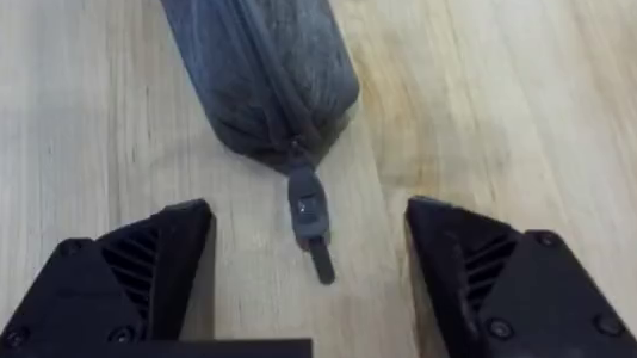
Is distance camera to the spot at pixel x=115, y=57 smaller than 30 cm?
Yes

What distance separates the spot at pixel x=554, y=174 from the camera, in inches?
Approximately 9 in.

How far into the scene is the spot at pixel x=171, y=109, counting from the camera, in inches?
Roughly 9 in from the viewpoint.

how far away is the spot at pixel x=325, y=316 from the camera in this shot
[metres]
About 0.20 m.

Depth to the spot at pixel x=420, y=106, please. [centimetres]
Roughly 24 cm from the viewpoint.

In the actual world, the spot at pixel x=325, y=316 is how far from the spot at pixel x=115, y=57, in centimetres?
roughly 18 cm

